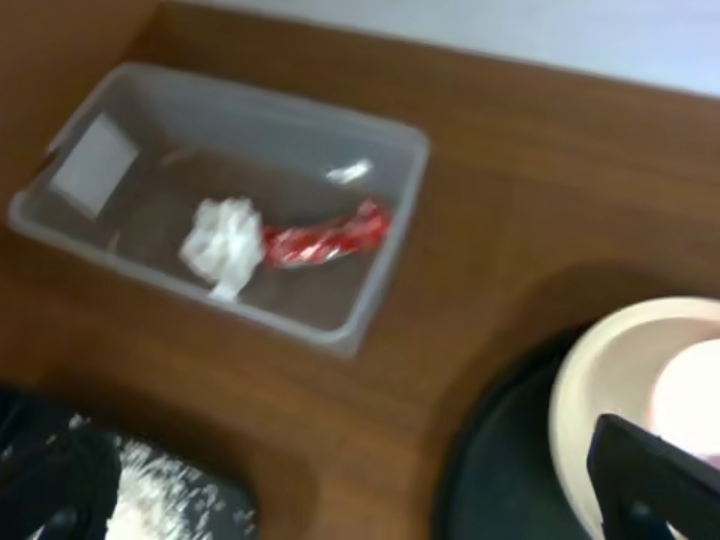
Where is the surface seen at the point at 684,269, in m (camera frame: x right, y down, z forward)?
(0.284, -0.001, 0.423)

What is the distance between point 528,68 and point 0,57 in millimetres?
543

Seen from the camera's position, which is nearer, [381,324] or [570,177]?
[381,324]

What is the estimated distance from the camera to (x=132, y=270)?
0.383 m

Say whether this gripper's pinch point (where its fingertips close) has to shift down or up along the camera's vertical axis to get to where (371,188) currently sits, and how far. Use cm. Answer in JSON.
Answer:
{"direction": "up", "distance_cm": 11.3}

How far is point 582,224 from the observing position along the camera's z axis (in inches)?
17.74

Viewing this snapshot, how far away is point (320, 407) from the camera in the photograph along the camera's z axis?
40.6cm

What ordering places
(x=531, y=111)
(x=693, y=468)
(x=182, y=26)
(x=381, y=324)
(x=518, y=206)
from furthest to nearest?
(x=182, y=26), (x=531, y=111), (x=518, y=206), (x=381, y=324), (x=693, y=468)

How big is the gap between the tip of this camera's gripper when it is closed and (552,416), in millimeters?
305

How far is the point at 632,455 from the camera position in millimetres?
81

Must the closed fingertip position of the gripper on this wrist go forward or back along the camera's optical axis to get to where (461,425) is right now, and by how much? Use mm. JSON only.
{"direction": "forward", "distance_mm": 293}

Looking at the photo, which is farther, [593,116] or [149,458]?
[593,116]

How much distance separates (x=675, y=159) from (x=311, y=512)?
0.461m

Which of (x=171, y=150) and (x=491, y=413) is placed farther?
(x=171, y=150)

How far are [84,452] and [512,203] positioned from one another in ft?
1.444

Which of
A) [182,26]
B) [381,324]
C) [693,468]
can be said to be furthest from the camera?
[182,26]

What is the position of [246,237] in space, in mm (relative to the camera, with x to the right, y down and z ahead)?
(-100, -28, 428)

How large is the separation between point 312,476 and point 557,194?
1.106ft

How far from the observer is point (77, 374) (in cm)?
44.3

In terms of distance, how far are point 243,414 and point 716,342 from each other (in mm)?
374

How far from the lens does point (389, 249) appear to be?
0.350 metres

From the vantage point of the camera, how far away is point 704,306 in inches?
13.94

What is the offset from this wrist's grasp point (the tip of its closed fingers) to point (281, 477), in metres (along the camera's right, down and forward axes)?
(-0.062, 0.132, 0.292)

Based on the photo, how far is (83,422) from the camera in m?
0.419

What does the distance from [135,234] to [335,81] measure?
0.276 meters

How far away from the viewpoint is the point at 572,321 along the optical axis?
413mm

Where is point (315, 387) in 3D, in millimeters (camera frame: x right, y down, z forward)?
(-38, 100, 414)
